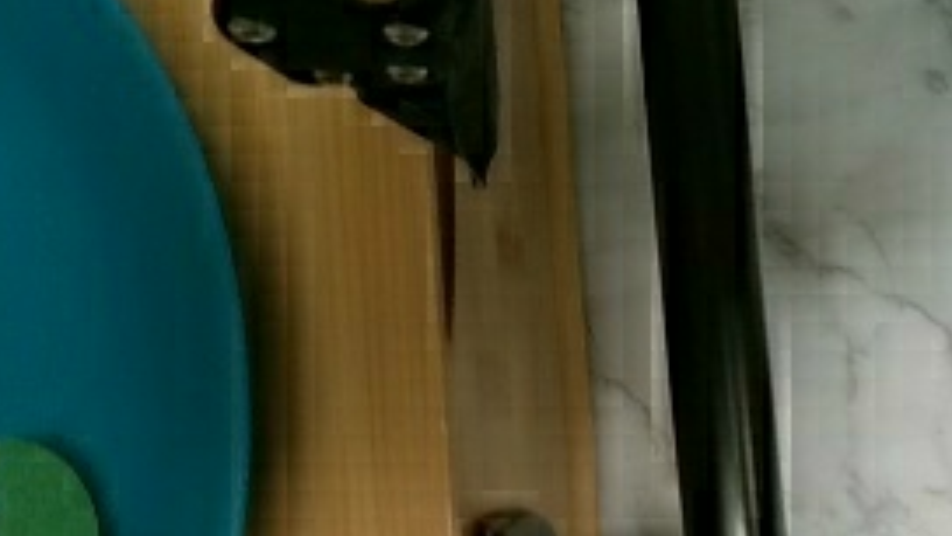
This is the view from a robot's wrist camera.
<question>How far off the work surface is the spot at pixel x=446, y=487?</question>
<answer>13.2 cm</answer>
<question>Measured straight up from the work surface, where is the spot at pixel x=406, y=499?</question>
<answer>13.2 cm</answer>
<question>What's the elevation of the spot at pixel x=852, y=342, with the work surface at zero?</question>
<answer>0.0 cm</answer>
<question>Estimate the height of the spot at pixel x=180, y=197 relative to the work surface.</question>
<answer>15.2 cm</answer>
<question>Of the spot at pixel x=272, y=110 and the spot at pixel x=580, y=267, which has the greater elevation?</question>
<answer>The spot at pixel x=272, y=110</answer>
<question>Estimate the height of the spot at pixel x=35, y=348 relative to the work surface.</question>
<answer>13.7 cm</answer>
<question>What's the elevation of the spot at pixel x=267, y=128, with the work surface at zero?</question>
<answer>13.2 cm</answer>
